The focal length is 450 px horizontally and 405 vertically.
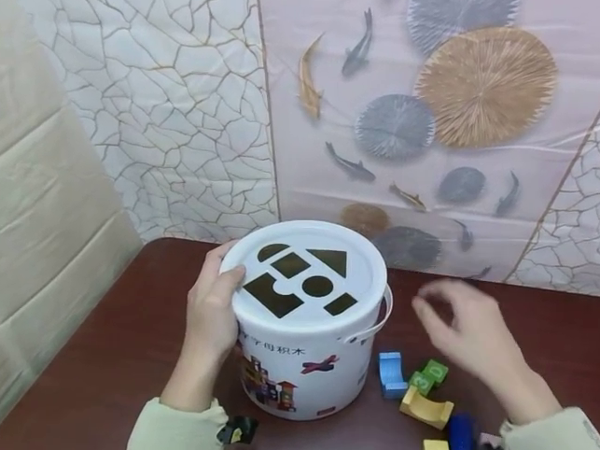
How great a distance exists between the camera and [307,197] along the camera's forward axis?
0.703 metres

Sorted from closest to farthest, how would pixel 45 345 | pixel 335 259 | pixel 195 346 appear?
1. pixel 195 346
2. pixel 335 259
3. pixel 45 345

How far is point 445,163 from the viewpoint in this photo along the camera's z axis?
1.916 ft

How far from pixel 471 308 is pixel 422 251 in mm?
286

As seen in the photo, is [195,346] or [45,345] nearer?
[195,346]

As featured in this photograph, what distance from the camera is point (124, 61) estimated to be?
0.600m

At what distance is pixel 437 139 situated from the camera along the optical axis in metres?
0.558

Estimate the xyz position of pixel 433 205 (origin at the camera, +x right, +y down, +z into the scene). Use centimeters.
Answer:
(19.3, -3.2, 63.6)

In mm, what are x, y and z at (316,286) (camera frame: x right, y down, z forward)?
(18, 73, 483)

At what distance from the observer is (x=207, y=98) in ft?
2.012

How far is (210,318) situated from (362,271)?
16.9cm

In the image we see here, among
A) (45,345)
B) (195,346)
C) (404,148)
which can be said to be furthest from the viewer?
(45,345)

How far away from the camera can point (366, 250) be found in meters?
0.511

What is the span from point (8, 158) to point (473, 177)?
0.566 metres

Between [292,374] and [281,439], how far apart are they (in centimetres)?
14.0

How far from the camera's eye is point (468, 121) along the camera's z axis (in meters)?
0.529

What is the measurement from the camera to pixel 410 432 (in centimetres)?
54.8

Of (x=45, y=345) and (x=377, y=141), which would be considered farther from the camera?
(x=45, y=345)

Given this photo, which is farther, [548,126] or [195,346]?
[548,126]

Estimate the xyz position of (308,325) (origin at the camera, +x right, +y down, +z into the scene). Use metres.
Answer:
(0.009, 0.110, 0.442)

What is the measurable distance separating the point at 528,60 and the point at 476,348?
33.7 cm

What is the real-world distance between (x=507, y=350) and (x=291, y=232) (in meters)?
0.277

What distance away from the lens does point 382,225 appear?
27.72 inches
